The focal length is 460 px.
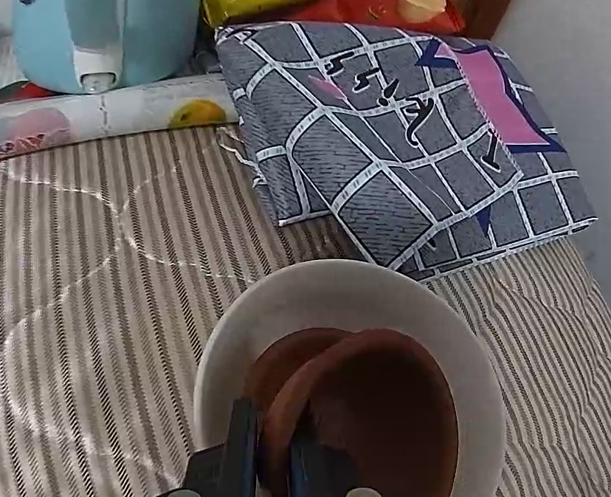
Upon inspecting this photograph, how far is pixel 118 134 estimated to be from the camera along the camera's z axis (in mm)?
264

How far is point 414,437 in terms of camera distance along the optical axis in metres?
0.13

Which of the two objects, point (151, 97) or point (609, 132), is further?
point (609, 132)

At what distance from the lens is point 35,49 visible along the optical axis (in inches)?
9.87

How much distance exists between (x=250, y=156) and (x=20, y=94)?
18.8 centimetres

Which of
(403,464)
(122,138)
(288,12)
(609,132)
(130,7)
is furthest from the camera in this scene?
(609,132)

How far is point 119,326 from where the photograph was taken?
20.0 centimetres

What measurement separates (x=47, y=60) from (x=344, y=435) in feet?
0.96

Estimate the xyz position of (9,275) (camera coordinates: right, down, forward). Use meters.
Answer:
(-0.152, 0.011, 0.198)

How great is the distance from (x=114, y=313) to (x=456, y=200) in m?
0.21

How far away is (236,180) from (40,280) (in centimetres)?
13.0

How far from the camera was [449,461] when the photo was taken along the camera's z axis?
0.410 feet

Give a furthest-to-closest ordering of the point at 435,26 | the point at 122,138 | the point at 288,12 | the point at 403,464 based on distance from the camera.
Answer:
the point at 288,12 → the point at 435,26 → the point at 122,138 → the point at 403,464

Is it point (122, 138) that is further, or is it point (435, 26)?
point (435, 26)

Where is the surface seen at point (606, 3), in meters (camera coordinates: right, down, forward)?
(0.324, -0.270, 0.353)

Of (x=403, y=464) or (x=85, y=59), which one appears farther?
(x=85, y=59)

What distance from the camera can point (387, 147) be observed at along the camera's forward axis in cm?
25.6

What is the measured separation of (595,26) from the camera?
37.5cm

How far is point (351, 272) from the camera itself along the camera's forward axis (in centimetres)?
18.3

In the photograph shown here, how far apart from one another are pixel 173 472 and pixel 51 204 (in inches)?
6.43

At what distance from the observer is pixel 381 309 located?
18.8cm

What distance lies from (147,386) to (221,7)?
11.13 inches

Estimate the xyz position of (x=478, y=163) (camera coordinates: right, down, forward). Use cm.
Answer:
(12.3, -6.2, 30.2)
